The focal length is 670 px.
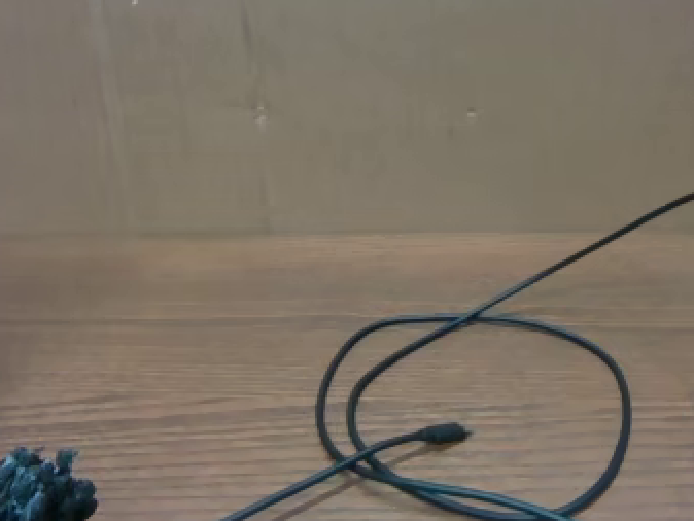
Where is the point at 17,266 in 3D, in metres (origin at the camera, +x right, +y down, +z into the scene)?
(-0.304, 0.005, 0.642)

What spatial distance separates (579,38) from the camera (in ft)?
1.784

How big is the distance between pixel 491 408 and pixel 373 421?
0.231 feet

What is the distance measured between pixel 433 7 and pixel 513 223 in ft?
0.686

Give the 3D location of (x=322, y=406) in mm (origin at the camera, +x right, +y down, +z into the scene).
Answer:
(-14, 89, 411)

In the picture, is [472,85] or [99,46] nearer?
[472,85]

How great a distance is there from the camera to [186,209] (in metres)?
0.672

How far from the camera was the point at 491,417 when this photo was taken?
389 mm

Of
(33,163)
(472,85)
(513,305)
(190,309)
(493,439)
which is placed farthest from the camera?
(33,163)

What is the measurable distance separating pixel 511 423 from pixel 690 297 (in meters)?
0.207

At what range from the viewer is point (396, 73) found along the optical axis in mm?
583

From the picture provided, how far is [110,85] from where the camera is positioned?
2.074ft

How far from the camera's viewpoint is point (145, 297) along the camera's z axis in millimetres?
563

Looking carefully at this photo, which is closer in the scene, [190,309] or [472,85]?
[190,309]

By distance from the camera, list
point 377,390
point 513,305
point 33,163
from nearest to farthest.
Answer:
point 377,390, point 513,305, point 33,163

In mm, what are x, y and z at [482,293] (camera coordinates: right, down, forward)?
(108, 26, 521)

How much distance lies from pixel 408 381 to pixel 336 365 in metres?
0.052

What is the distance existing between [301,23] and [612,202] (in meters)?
0.323

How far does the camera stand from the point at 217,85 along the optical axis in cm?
61.5

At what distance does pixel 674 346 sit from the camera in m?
0.434

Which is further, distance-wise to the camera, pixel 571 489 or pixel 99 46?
pixel 99 46

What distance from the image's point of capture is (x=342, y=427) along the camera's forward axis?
39.4 cm

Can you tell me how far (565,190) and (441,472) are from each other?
1.113 ft
